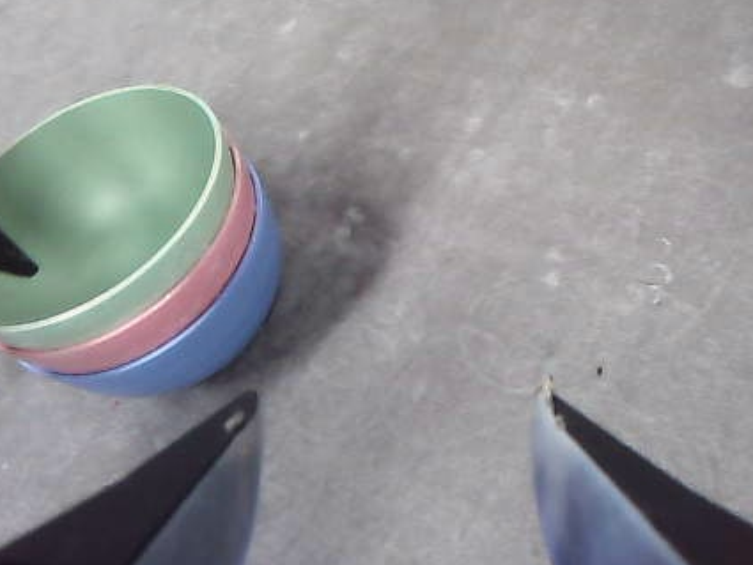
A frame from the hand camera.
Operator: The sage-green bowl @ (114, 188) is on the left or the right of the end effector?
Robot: Left.
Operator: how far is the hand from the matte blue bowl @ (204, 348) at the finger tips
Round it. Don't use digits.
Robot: Ten inches.
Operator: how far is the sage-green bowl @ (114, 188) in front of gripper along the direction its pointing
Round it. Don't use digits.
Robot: Twelve inches.
